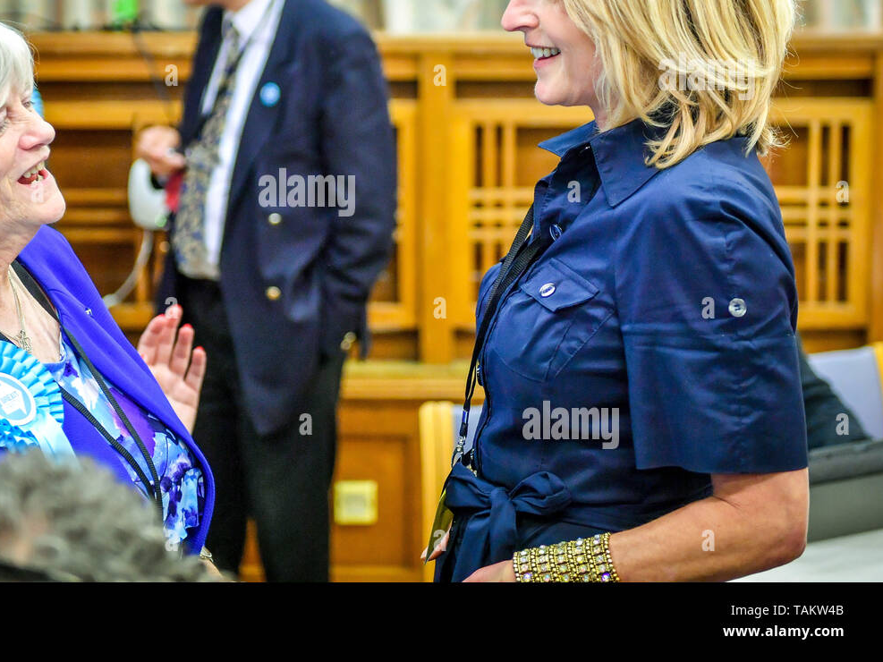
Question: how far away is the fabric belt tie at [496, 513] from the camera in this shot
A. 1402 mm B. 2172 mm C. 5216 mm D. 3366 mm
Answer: A

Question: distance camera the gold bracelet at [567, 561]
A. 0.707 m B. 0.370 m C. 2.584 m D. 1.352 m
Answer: D

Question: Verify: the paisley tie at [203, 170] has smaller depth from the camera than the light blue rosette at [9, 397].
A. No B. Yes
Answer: A

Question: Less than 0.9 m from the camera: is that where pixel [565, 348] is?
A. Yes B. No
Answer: B

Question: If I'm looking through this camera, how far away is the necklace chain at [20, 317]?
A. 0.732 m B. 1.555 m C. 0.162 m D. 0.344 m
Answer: B

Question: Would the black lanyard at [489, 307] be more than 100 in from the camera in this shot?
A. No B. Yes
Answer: A

